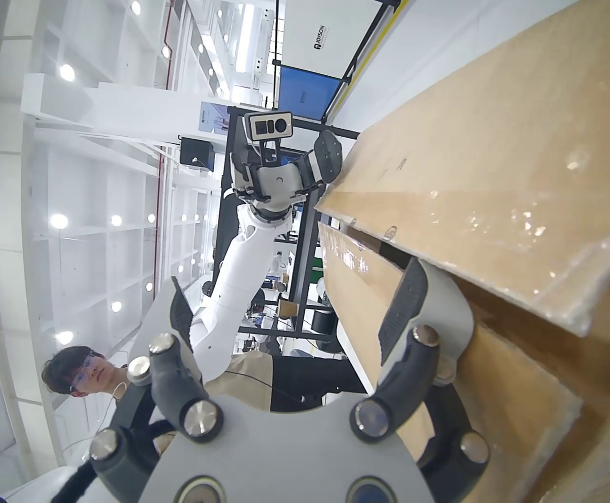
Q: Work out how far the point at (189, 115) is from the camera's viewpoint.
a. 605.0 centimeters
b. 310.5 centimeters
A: b
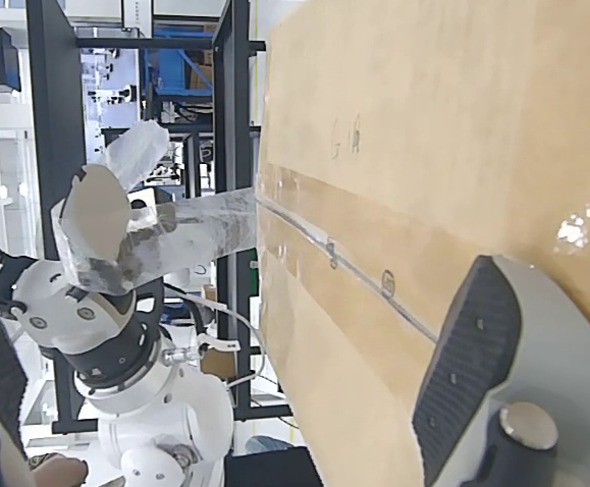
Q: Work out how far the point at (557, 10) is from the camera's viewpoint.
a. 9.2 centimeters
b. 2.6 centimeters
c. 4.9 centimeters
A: a
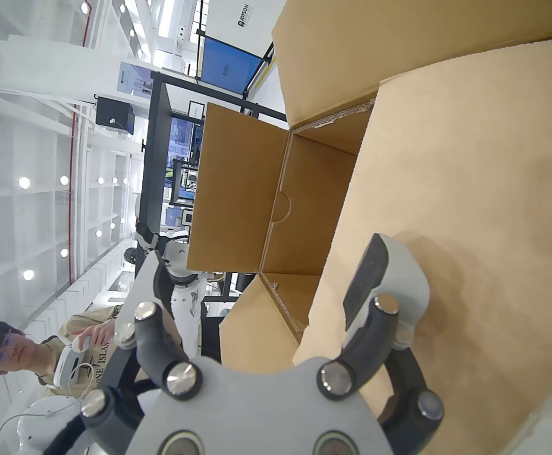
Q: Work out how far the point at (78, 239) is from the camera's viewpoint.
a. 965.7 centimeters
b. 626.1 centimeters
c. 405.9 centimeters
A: c
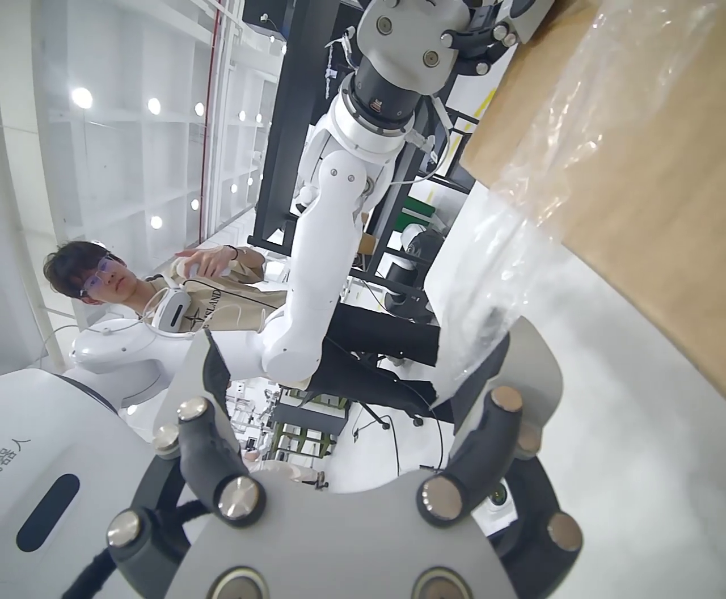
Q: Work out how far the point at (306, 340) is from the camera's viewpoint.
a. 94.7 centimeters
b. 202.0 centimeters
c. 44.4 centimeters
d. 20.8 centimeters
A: c
